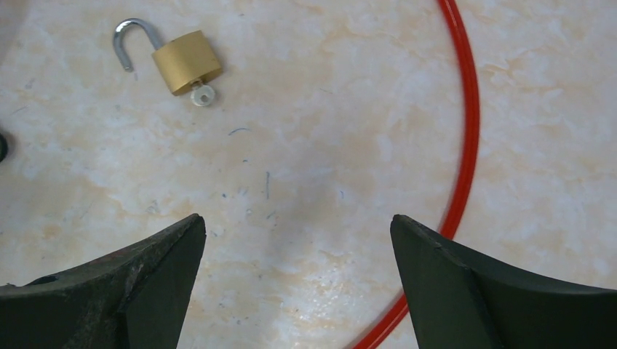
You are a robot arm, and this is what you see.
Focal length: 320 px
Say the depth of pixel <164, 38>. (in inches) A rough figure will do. Maybe 11 in.
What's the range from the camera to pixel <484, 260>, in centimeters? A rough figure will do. Close to 9 cm.
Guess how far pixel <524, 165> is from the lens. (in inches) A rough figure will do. Roughly 11 in.
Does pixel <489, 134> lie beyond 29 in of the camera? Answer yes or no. no
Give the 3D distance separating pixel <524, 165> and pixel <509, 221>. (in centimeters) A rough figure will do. Straight line: 5 cm.
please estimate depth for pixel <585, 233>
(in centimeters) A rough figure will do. Pixel <585, 233> sits about 29 cm away.
